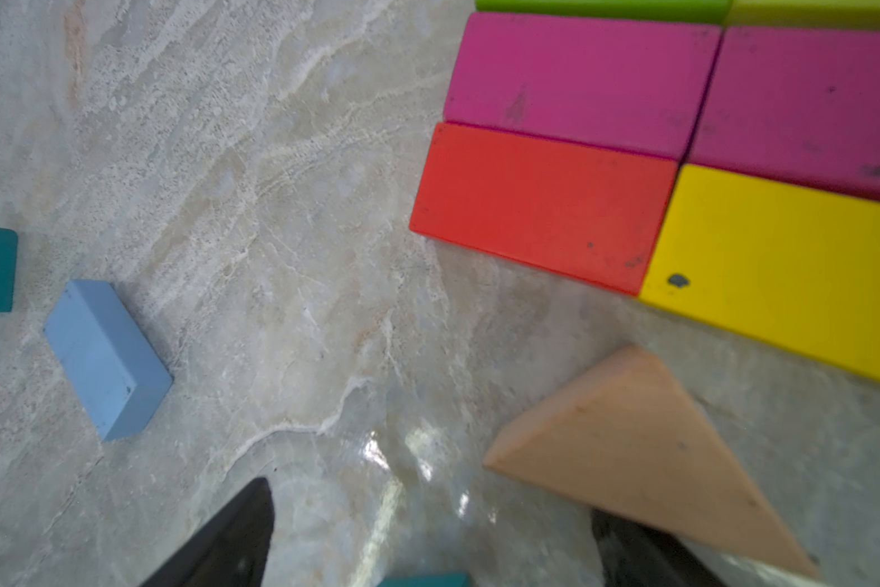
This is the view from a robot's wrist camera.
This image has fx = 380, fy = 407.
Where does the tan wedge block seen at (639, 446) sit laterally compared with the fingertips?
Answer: 3.8 centimeters right.
